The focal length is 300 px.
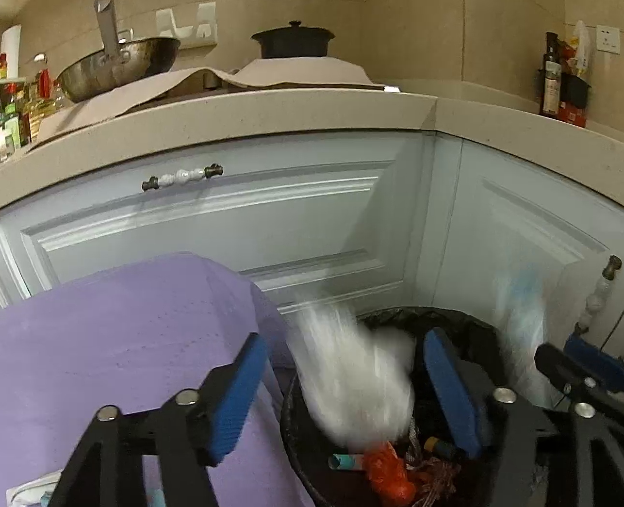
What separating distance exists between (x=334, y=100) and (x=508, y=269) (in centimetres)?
35.5

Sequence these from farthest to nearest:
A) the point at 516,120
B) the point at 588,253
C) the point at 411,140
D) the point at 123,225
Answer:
the point at 411,140 > the point at 123,225 > the point at 516,120 > the point at 588,253

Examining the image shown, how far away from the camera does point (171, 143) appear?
1.148ft

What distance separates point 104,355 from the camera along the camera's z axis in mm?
199

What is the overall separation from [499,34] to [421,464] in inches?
32.94

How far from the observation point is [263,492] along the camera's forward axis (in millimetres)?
120

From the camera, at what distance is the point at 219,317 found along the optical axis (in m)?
0.256

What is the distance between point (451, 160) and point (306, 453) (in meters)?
0.481

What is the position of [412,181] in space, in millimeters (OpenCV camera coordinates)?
(180, -132, 508)

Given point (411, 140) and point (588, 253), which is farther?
point (411, 140)

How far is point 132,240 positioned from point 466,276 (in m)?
0.565

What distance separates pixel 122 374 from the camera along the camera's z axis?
184mm

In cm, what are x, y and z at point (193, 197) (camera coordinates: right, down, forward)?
(-17.9, -8.3, 41.7)

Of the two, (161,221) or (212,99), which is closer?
(212,99)

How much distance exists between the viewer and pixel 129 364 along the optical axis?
0.194 m

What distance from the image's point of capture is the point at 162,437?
6.4 cm

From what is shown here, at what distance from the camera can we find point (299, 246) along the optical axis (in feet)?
1.676

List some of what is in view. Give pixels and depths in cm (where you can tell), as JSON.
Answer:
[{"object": "pot", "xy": [291, 39], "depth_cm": 54.1}, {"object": "worktop", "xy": [291, 111], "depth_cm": 37.6}, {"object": "bin", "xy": [476, 323], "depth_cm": 31.4}, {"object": "cloth-covered table", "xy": [98, 349], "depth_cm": 20.4}, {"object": "pan", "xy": [117, 64]}]
